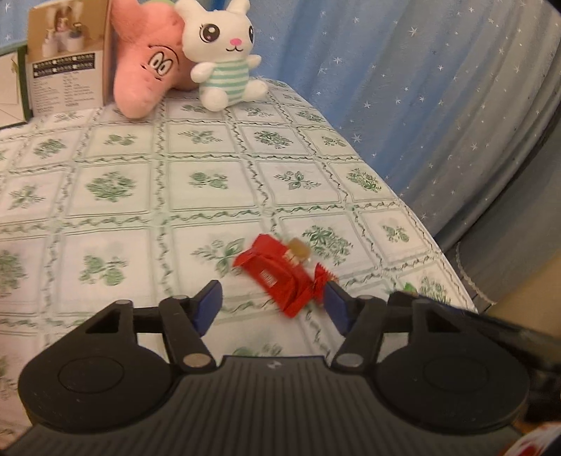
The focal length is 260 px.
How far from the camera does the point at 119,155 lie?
248mm

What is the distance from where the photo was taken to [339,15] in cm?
48.4

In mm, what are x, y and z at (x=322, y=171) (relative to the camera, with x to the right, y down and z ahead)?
(62, -65, 328)

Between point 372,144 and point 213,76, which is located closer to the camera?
point 213,76

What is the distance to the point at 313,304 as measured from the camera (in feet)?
0.662

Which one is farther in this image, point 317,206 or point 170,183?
point 317,206

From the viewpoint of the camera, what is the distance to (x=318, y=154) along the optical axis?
0.354 metres

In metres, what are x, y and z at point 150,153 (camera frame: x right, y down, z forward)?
(-0.138, -0.077, 0.264)

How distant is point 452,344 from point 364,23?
0.716m

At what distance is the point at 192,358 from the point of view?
0.199ft

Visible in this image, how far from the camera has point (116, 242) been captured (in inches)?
7.29

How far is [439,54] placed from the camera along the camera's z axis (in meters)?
0.534

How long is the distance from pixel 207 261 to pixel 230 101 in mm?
267

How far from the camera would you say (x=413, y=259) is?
27.1 centimetres

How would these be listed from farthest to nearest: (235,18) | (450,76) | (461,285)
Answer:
(450,76)
(235,18)
(461,285)

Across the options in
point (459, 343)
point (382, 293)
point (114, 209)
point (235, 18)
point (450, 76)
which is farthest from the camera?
point (450, 76)

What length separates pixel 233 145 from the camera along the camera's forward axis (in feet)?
1.031

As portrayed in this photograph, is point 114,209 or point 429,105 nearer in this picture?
point 114,209

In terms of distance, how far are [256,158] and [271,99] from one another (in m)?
0.219

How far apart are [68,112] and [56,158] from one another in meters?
0.127

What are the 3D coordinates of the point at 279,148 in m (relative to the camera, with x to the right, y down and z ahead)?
(0.007, -0.097, 0.338)

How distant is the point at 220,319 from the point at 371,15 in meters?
0.721

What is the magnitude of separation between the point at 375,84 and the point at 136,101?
2.039 ft
